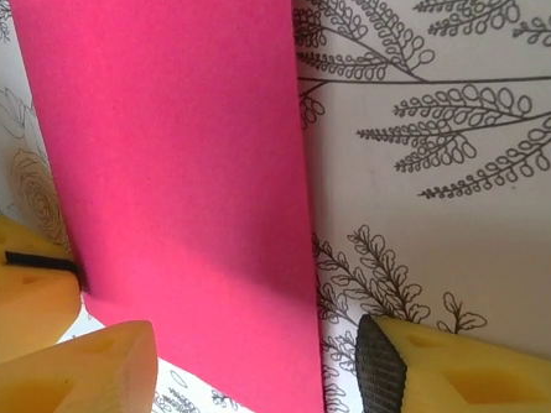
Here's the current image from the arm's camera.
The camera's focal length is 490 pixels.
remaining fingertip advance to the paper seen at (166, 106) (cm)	3
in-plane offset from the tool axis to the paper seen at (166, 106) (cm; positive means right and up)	[-2, 4]
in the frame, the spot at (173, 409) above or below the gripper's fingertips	below
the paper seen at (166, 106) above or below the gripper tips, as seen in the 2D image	above
